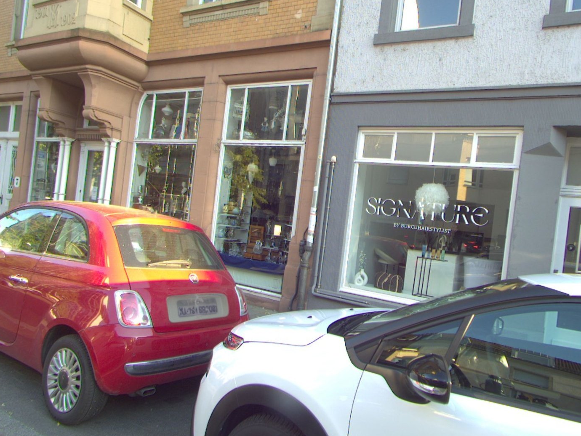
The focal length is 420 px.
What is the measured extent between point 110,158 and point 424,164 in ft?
21.9

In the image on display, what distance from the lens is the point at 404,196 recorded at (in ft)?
30.9

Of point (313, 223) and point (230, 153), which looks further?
point (230, 153)

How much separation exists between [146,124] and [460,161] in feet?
23.2

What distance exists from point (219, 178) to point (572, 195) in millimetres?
5906

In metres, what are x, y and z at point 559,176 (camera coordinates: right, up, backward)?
(3.45, 0.51, -5.11)

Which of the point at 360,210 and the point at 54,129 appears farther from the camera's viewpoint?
the point at 54,129

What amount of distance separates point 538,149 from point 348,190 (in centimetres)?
268

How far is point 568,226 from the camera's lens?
5371mm

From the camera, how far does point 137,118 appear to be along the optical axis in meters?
9.57

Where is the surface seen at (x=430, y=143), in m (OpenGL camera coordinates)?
(2.07, 1.06, -6.03)

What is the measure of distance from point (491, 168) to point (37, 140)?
1135 centimetres

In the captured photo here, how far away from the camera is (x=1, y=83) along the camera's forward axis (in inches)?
495

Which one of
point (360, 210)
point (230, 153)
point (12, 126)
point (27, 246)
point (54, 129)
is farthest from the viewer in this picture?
point (12, 126)

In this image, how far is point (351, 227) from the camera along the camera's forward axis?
21.5 feet

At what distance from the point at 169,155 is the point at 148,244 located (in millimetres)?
13077

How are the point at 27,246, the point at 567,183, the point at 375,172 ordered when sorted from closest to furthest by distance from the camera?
1. the point at 27,246
2. the point at 567,183
3. the point at 375,172

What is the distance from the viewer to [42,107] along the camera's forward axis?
9697 millimetres

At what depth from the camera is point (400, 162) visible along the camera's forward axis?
20.2 feet

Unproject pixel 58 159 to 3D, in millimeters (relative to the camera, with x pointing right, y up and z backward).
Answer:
(-5375, 1292, -10172)

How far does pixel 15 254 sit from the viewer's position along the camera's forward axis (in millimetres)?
3594

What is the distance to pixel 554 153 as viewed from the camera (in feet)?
16.7

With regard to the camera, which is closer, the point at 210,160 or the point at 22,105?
the point at 210,160
